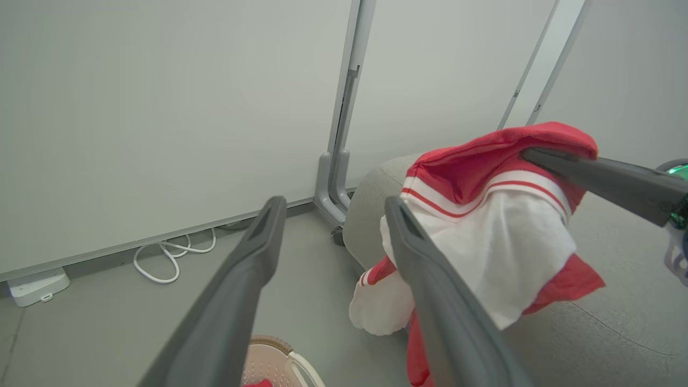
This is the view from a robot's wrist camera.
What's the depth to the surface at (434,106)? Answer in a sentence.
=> The surface at (434,106) sits about 100.4 centimeters away.
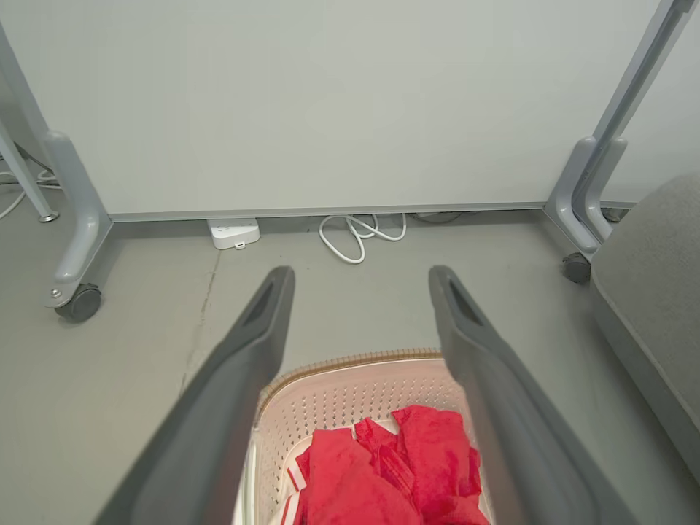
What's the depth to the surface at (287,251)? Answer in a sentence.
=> The surface at (287,251) sits about 73.1 centimeters away.
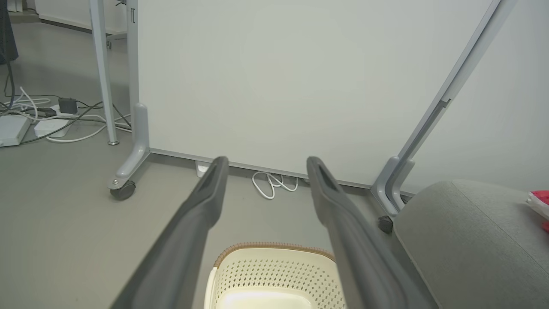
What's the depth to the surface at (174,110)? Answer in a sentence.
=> The surface at (174,110) sits about 66.8 centimeters away.
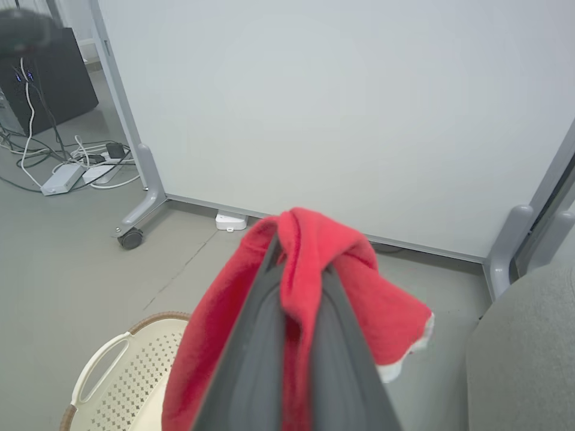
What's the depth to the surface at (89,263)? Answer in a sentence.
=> The surface at (89,263) sits about 79.9 centimeters away.
